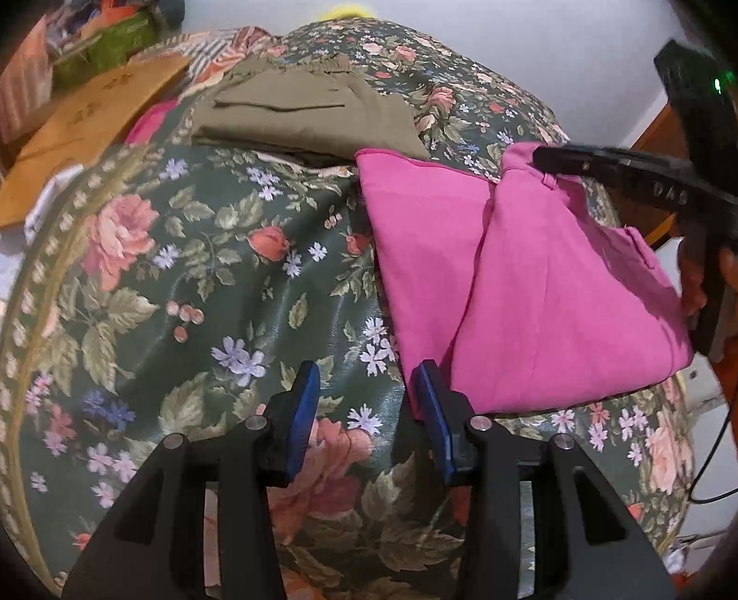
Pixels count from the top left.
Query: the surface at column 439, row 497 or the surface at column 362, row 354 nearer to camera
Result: The surface at column 439, row 497
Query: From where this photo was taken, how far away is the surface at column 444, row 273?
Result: 13.4 centimetres
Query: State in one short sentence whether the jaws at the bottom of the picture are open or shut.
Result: The jaws are open.
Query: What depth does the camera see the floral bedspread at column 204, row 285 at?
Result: 12.0 centimetres
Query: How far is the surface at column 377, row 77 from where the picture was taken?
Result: 37.1 centimetres
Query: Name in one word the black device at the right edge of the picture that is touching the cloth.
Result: Gripper
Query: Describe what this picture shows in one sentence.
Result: A two-jawed gripper points at a dark green floral-covered surface with a pink garment and a folded olive-brown garment on it, while another black gripper on the right holds part of the pink fabric.
